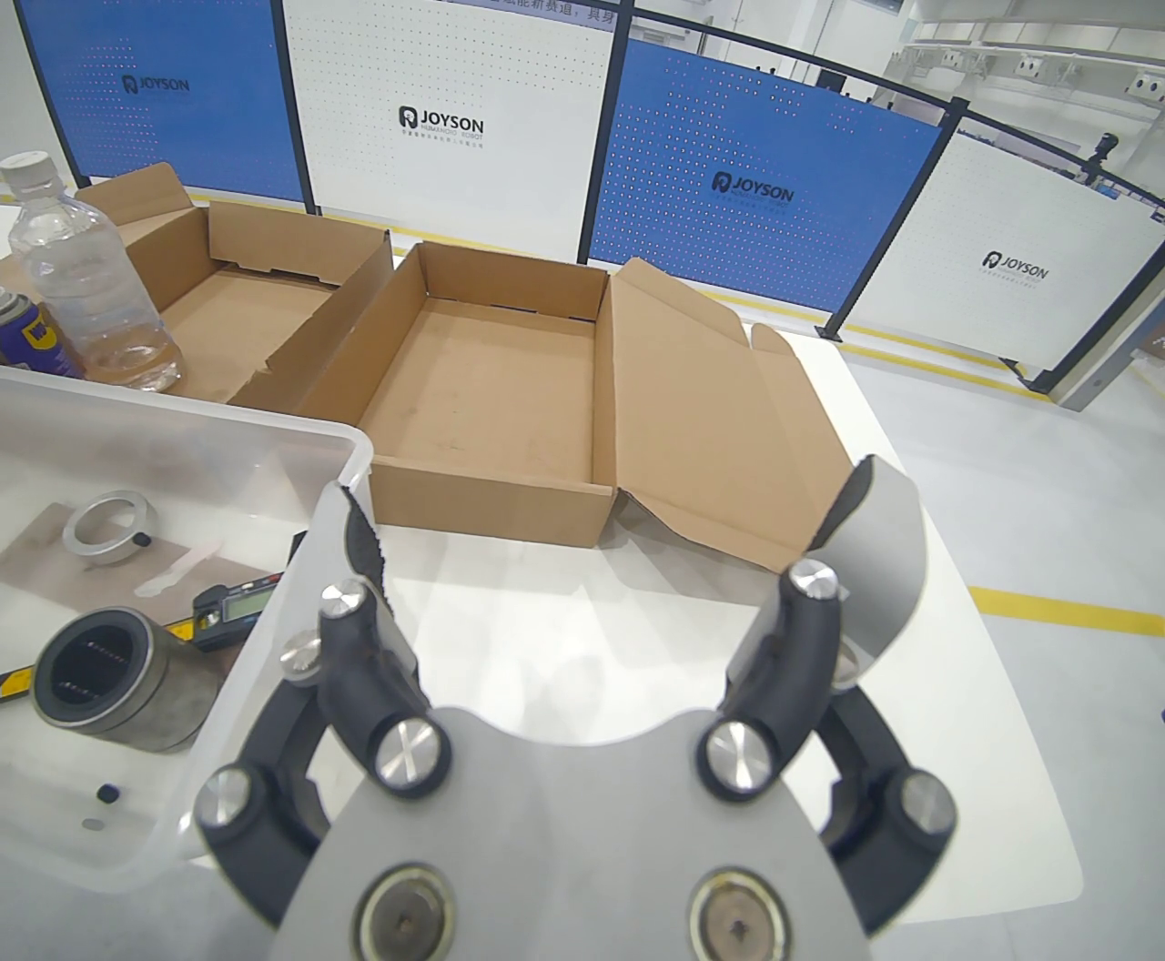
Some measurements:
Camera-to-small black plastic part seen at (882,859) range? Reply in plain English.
The small black plastic part seen at (882,859) has a depth from the camera of 0.053m.
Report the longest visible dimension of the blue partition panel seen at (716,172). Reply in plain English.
A ruler laid along the blue partition panel seen at (716,172) would read about 1.393m.
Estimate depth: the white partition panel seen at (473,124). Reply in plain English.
From the viewpoint of this photo, the white partition panel seen at (473,124) is 1.953m away.
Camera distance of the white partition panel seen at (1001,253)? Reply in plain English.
The camera is separated from the white partition panel seen at (1001,253) by 2.023m.
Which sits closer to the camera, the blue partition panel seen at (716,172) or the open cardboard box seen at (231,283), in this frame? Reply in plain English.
Looking at the blue partition panel seen at (716,172) and the open cardboard box seen at (231,283), the camera sits closer to the open cardboard box.
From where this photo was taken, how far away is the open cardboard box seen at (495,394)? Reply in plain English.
The range from the camera to the open cardboard box seen at (495,394) is 0.414m.
